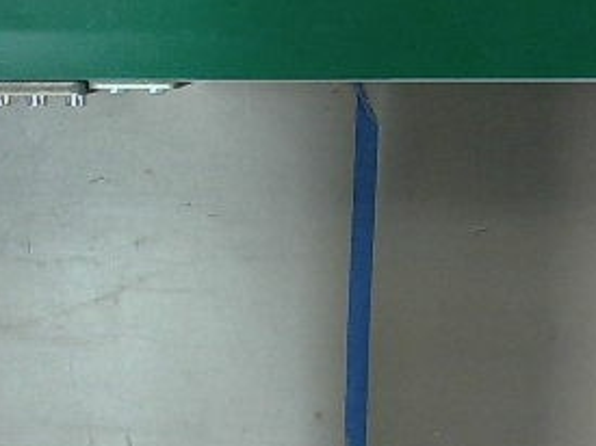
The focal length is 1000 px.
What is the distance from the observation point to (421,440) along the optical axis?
0.470m

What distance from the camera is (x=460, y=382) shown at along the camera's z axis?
18.30 inches

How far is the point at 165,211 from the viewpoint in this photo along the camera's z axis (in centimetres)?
45.1

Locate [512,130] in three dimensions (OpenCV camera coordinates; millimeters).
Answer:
(94, -40, 443)

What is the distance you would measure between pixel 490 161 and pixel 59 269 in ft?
0.656

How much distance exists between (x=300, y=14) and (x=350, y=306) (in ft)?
0.487

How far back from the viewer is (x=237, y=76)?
1.214 feet

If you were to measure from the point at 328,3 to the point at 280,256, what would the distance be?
0.131 metres

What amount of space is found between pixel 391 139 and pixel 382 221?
37 millimetres

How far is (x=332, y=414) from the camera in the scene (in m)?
0.468

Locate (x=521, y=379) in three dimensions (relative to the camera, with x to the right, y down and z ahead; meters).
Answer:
(0.102, 0.072, 0.464)

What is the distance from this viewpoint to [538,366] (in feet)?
1.520

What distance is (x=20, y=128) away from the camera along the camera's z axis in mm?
444

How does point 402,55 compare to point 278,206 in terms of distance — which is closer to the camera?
point 402,55

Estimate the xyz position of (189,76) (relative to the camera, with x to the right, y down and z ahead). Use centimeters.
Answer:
(-4.0, -5.4, 37.0)

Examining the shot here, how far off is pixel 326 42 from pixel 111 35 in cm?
7.9

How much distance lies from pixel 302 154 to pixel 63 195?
10.9 cm

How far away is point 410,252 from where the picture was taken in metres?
0.454

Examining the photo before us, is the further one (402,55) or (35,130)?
(35,130)

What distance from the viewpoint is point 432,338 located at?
1.513ft

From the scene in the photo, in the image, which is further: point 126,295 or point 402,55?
point 126,295
